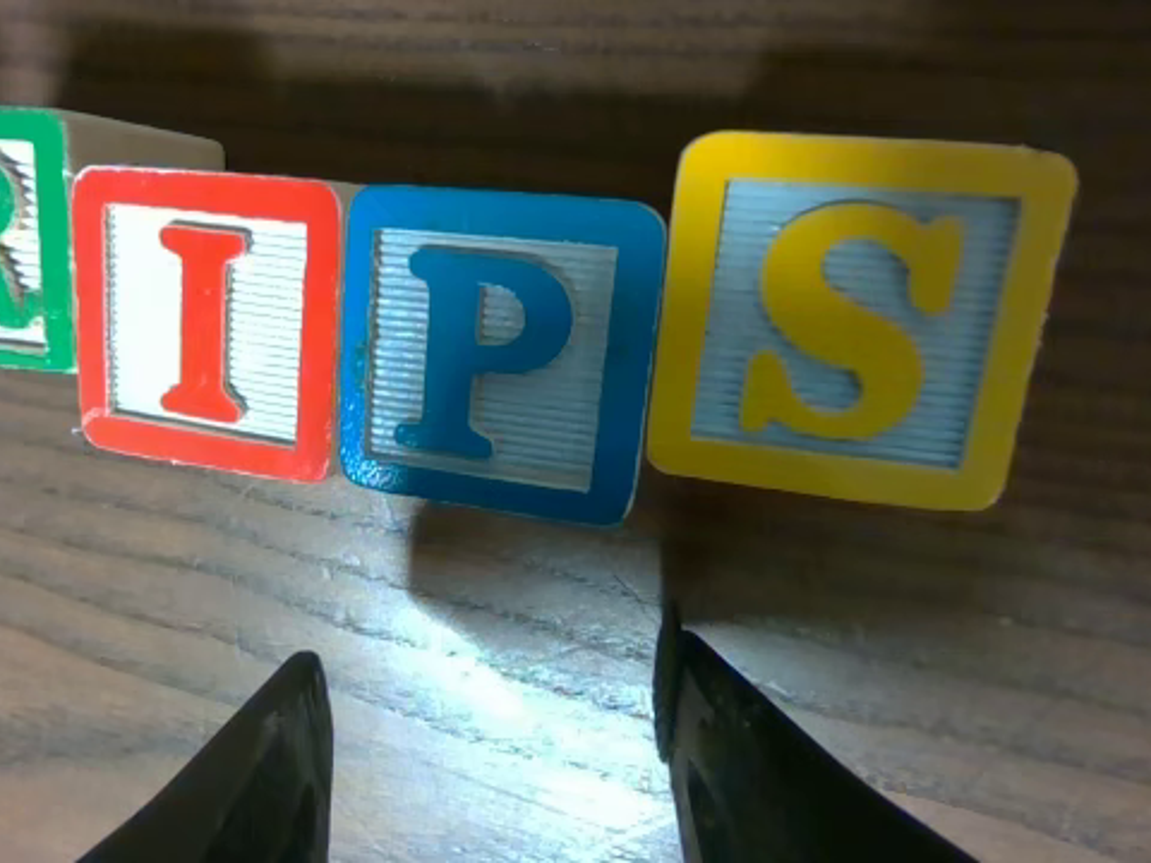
The block located at [864, 250] is approximately 2.9 centimetres in width.
From where the picture was taken, the block located at [864, 250] is about 6.3 centimetres away.
